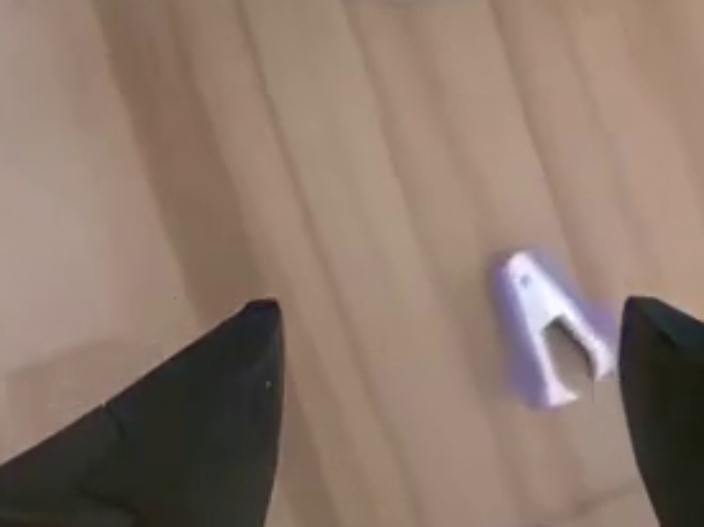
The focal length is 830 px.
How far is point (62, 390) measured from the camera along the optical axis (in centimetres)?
29.2

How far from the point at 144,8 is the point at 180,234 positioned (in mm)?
84

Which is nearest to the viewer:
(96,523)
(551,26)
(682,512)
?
(96,523)

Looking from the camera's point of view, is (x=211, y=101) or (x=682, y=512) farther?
(x=211, y=101)

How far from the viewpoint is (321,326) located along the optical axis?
30.6cm

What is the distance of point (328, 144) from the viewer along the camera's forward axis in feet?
1.013

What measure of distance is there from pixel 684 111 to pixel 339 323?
0.165m

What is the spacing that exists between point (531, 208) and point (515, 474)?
3.94 inches

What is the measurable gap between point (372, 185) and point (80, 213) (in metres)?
0.105

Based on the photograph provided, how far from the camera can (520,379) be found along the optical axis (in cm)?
30.8

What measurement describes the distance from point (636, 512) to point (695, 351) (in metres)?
0.259

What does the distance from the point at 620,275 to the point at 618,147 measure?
51 millimetres

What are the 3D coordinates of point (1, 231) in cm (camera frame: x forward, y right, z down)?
(29.1, -12.1, -1.2)

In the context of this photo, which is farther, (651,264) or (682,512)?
(651,264)

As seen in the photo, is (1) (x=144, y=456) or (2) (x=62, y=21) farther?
(2) (x=62, y=21)

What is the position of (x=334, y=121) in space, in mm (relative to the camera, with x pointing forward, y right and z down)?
(309, -7, -54)

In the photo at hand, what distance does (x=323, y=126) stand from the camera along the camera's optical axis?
1.012ft

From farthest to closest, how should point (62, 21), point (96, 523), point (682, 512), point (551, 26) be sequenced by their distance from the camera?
1. point (551, 26)
2. point (62, 21)
3. point (682, 512)
4. point (96, 523)

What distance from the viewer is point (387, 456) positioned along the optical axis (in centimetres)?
30.7

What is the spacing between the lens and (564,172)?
1.055 ft

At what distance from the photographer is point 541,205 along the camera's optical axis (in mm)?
320

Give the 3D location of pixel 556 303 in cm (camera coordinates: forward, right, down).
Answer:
(30.7, 7.6, 1.4)

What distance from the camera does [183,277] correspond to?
299 millimetres
